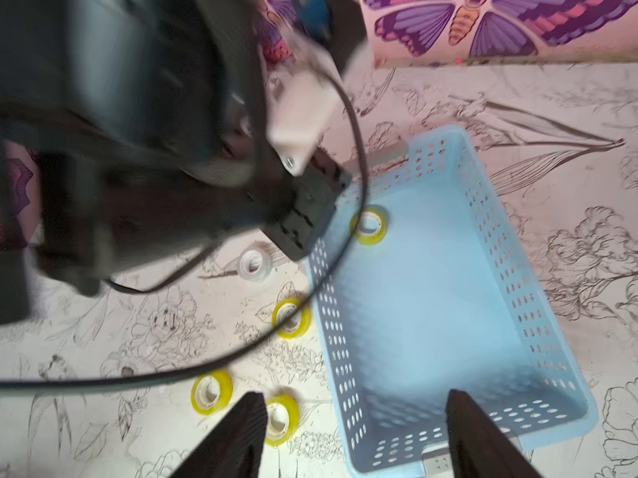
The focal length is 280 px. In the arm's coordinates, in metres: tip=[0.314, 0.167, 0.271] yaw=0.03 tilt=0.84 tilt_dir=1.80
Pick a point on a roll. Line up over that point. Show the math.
Roll: at (211, 393)
Spot straight below the gripper: (402, 373)
Error right in the image ≈ -0.255 m
Error up in the image ≈ -0.026 m
Image right, in the arm's axes = (cos(yaw), sin(yaw)) = (cos(0.03), sin(0.03)) = (1.000, 0.030)
Image up, in the arm's axes = (-sin(yaw), cos(yaw)) = (-0.030, 1.000)
Move = error right * image right + error up * image up = -0.255 * (1.000, 0.030) + (-0.026) * (-0.030, 1.000) = (-0.254, -0.034) m
New position = tip + move = (0.314, 0.167) + (-0.254, -0.034) = (0.060, 0.133) m
Distance to move = sqrt((-0.254)^2 + (-0.034)^2) = 0.256 m
Lined up before the move (within 0.02 m)? 0.256 >= 0.02, so no
